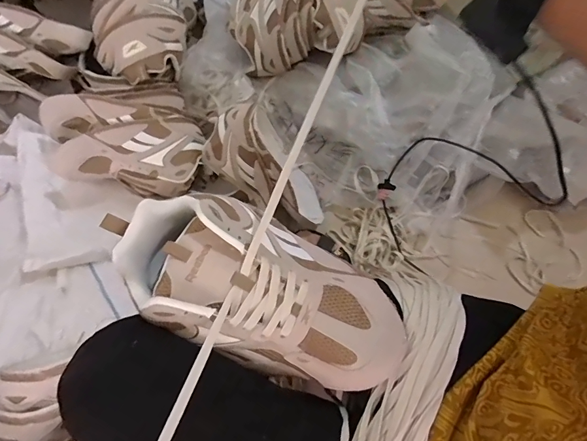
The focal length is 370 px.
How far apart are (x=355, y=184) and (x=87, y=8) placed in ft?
2.151

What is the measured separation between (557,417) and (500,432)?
46 mm

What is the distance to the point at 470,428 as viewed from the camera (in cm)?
30.9

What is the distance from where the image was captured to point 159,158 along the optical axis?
63.9 centimetres

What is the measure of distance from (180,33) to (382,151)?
1.445 ft

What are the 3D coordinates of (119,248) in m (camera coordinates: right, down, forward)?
(-0.163, 0.027, 0.350)

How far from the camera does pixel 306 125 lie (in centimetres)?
34.7

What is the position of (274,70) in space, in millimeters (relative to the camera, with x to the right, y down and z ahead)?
(-38, -304, 755)

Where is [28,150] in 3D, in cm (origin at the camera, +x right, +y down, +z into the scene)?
(-48.5, -12.8, 68.2)

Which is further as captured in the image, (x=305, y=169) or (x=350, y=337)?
(x=305, y=169)

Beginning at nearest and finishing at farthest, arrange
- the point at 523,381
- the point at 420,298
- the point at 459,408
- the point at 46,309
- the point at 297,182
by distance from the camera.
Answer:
the point at 523,381
the point at 459,408
the point at 420,298
the point at 46,309
the point at 297,182

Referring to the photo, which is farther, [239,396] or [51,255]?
[51,255]

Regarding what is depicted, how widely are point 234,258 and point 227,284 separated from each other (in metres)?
0.024

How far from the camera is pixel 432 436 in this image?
0.321m

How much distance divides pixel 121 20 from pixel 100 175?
0.264 meters

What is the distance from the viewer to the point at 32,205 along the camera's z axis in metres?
0.675

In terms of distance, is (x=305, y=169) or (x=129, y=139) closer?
(x=129, y=139)

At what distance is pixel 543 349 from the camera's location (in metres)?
0.314

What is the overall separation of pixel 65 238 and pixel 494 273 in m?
0.822

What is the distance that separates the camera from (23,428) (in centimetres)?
44.4

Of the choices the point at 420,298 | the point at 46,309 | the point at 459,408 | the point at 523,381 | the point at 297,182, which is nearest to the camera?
the point at 523,381

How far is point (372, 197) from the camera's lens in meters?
0.742

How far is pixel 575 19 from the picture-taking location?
30.3 cm
